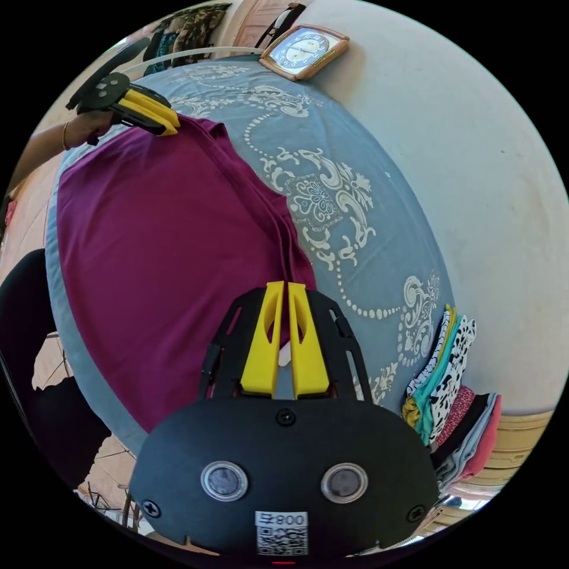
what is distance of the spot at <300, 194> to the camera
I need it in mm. 293mm
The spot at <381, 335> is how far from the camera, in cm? 31.9cm
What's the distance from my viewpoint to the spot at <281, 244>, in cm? 24.4cm
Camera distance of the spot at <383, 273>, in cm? 34.4cm
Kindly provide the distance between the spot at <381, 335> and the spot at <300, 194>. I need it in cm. 33.9cm
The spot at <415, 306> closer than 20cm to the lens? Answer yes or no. no
